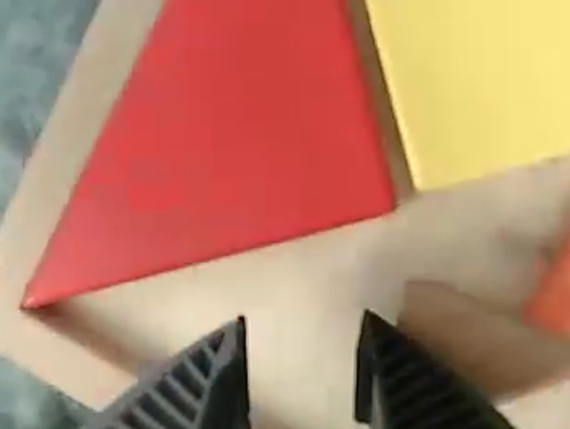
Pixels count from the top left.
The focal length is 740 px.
Is the point at x=510, y=323 out past 8 cm from the camera? Answer: yes
For this image, determine the depth of the tray floor at x=328, y=271. A rough figure will do. Use a full sentence. Answer: Relative to the camera, the tray floor at x=328, y=271 sits at a depth of 12 cm.
Depth of the red triangle at x=228, y=92 from the viewer? A rough figure will do. Use a full sentence. Answer: Seen from the camera, the red triangle at x=228, y=92 lies at a depth of 12 cm.
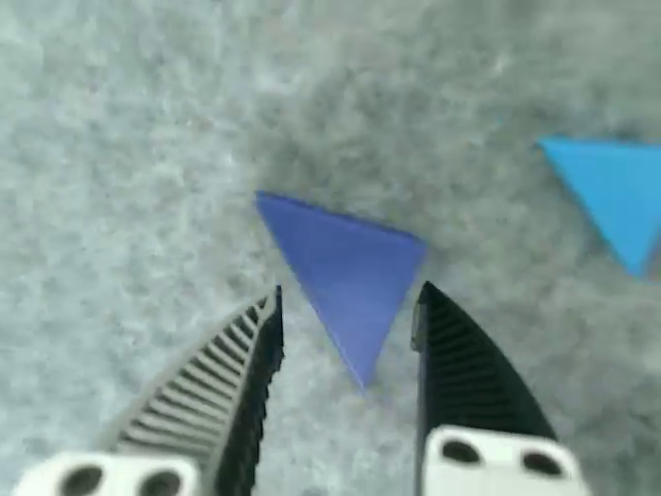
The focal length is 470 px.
Is the point at x=586, y=135 out past 8.5 cm from the camera? Answer: yes
For this image, determine the depth of the dark blue triangle at x=346, y=269. A rough figure will do. Use a full sentence. Answer: Relative to the camera, the dark blue triangle at x=346, y=269 sits at a depth of 11 cm.
Depth of the light blue triangle at x=615, y=197 from the viewer? A rough figure will do. Use a full sentence. Answer: Seen from the camera, the light blue triangle at x=615, y=197 lies at a depth of 11 cm.
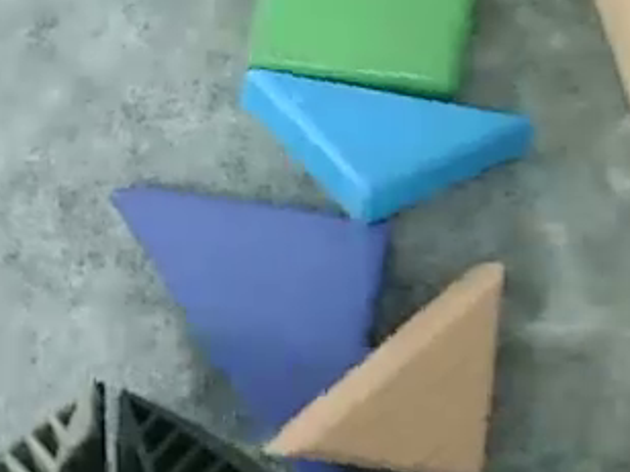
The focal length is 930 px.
Is the point at x=39, y=336 out past 7 cm from the camera? Answer: yes
For this image, determine the depth of the purple triangle at x=277, y=289. A rough figure will do. Use a full sentence. Answer: Relative to the camera, the purple triangle at x=277, y=289 sits at a depth of 14 cm.
Depth of the point at x=479, y=409 from the viewer? A rough figure will do. Use a full sentence. Answer: Seen from the camera, the point at x=479, y=409 lies at a depth of 13 cm.
